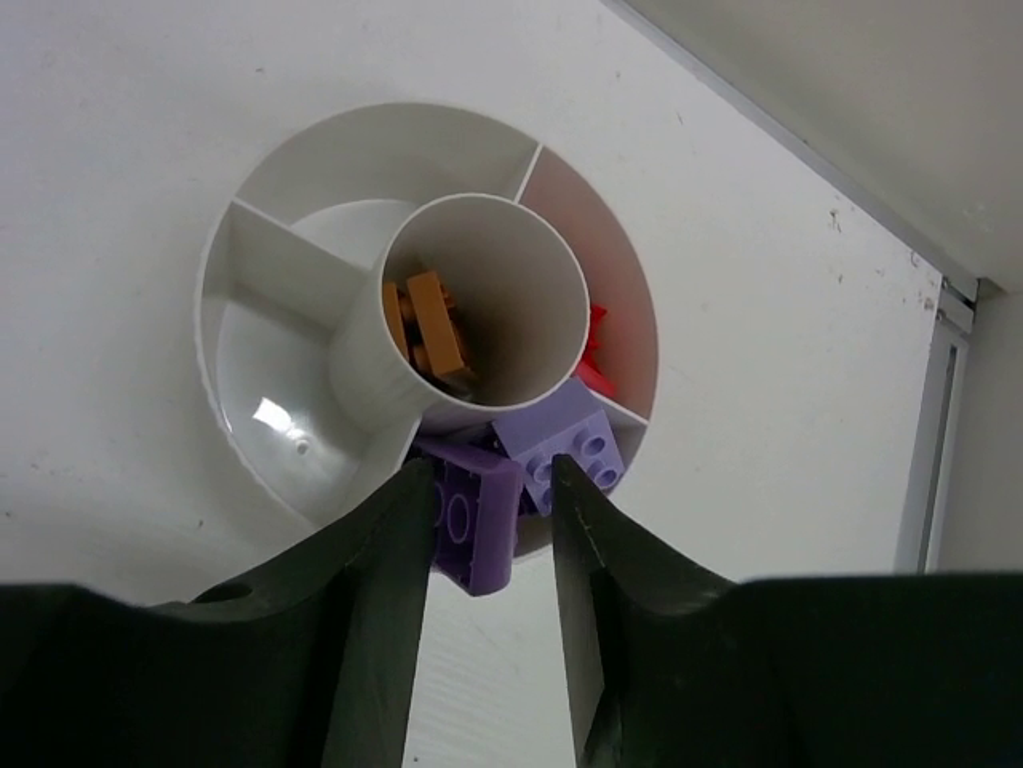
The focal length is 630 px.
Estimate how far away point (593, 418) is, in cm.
19.4
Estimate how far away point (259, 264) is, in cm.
19.8
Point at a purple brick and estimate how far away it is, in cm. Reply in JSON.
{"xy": [477, 484], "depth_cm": 16.8}
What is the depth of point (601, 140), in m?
0.350
